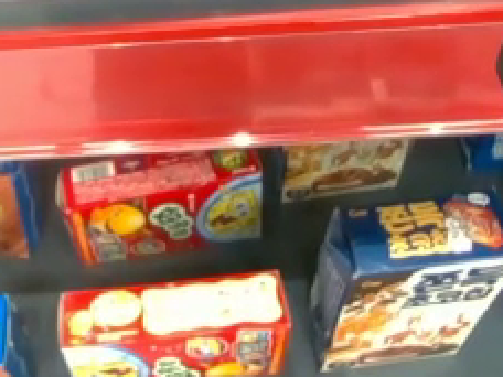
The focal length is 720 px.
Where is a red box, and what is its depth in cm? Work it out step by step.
Position in the image: (197, 329)
Endpoints: (60, 345), (290, 321)
Span in pixels = √((290 - 60)² + (345 - 321)²) = 231 px
Physical span ≈ 14.6 cm
Depth = focal length · physical span / span in pixels = 720 · 14.6 / 231 = 45.5 cm
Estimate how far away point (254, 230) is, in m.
0.57
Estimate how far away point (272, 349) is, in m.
0.48
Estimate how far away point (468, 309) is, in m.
0.46
